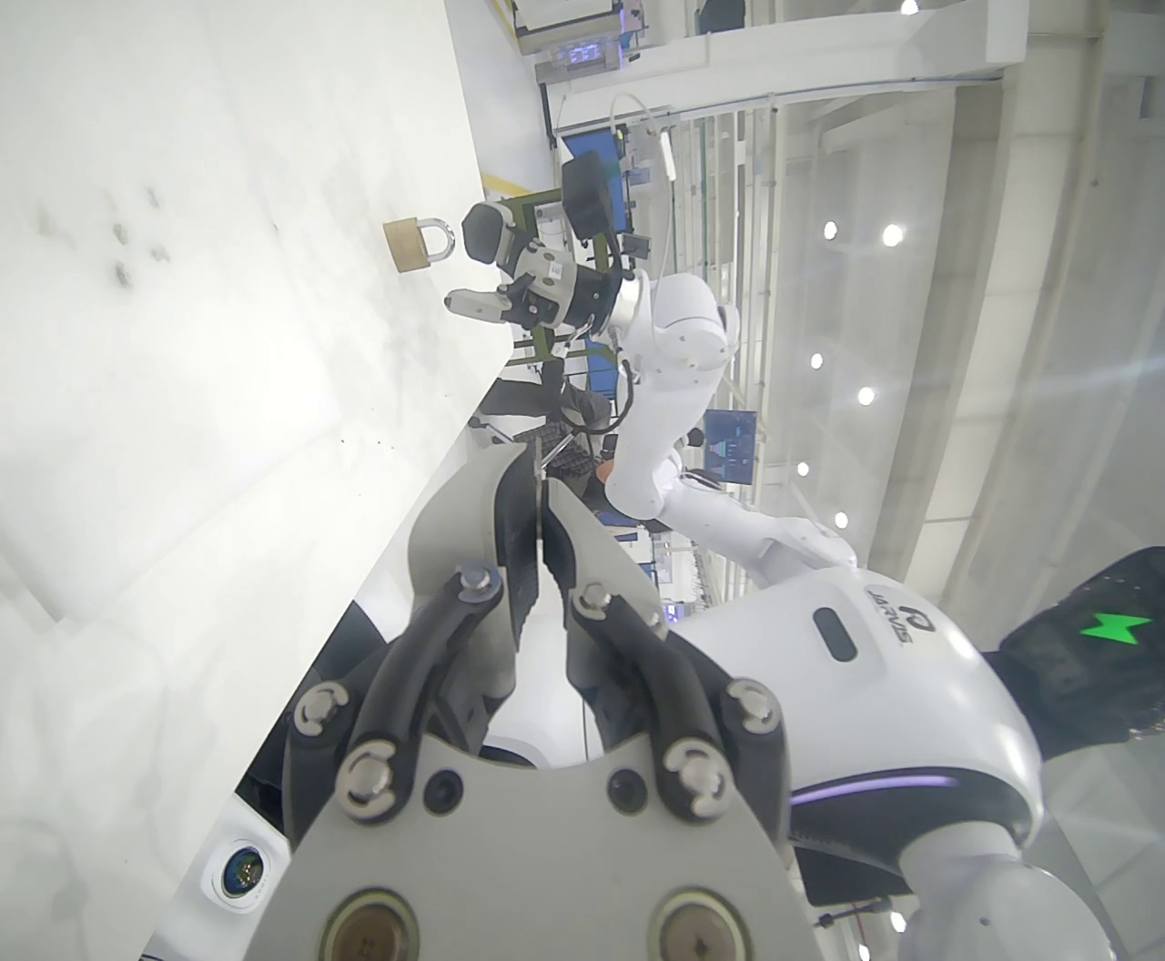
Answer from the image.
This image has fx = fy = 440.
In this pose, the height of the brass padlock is 3.0 centimeters.
